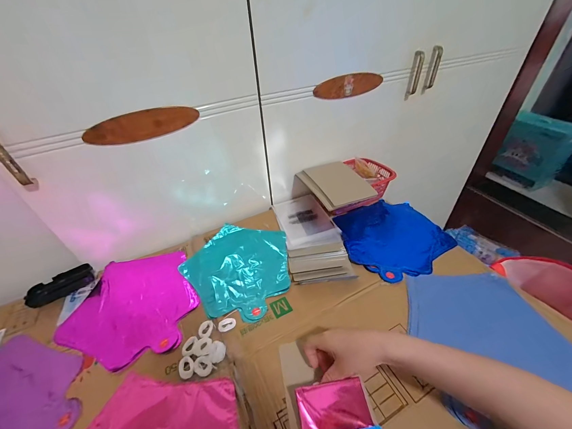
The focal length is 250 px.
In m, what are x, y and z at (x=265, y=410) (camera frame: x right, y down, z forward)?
(-0.029, 0.268, 0.338)

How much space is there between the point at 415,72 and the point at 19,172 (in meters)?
0.855

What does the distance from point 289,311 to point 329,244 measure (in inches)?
7.30

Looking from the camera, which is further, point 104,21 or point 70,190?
point 104,21

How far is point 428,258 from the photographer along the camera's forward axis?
51.9 centimetres

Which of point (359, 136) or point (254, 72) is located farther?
point (359, 136)

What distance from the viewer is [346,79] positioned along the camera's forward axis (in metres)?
0.581

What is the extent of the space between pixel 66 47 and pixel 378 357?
788 mm

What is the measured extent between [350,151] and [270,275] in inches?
21.15

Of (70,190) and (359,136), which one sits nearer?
(70,190)

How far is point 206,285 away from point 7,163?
1.207ft

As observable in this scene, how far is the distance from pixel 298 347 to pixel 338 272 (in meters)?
0.166

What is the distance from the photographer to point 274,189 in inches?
27.31

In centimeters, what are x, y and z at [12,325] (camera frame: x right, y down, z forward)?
(-51.0, 20.7, 46.1)

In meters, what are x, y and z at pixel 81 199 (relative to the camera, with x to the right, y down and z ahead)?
(-0.411, -0.030, 0.497)

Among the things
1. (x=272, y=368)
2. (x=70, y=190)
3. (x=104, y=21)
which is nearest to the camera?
(x=272, y=368)

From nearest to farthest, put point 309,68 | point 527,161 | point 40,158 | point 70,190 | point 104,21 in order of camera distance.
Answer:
1. point 40,158
2. point 70,190
3. point 104,21
4. point 309,68
5. point 527,161

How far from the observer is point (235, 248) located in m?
0.564

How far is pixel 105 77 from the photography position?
56.7 centimetres

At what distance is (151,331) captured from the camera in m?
0.427

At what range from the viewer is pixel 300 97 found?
1.901 ft

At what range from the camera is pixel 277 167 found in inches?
26.32

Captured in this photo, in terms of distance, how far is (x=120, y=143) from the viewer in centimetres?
45.7
